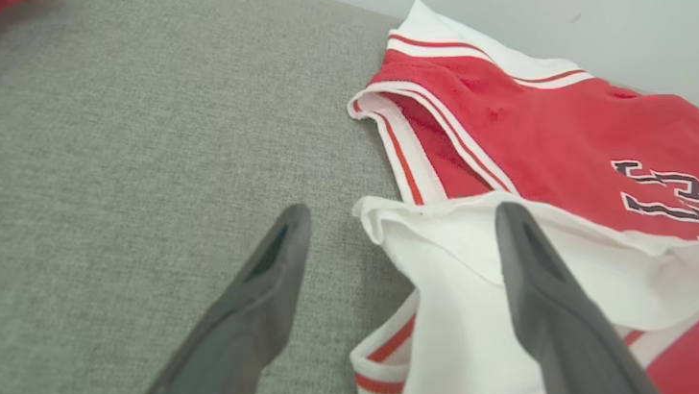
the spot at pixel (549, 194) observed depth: 20.2 centimetres
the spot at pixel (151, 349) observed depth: 13.5 centimetres
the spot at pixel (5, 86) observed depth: 19.3 centimetres
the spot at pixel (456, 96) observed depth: 23.2 centimetres
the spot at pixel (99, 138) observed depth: 18.4 centimetres
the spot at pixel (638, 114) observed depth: 28.4 centimetres
